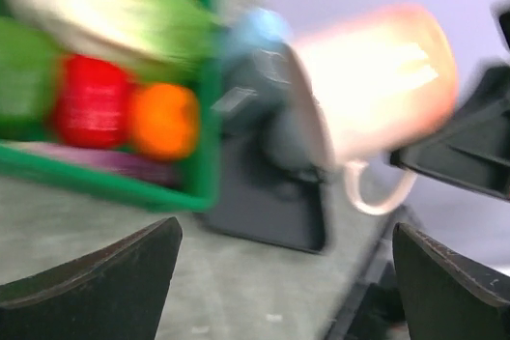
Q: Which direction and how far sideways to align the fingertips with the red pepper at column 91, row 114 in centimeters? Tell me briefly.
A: 18.3 centimeters to the left, approximately.
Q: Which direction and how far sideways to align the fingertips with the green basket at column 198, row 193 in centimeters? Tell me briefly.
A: 10.2 centimeters to the left, approximately.
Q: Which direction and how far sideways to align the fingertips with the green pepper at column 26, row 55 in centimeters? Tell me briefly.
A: 21.5 centimeters to the left, approximately.
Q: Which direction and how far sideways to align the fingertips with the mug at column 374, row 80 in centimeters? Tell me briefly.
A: 4.7 centimeters to the right, approximately.
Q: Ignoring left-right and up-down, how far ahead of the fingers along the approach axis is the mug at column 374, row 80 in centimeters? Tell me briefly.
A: About 9.9 centimeters, forward only.
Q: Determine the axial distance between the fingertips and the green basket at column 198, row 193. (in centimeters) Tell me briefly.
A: The green basket at column 198, row 193: 16.2 centimeters.
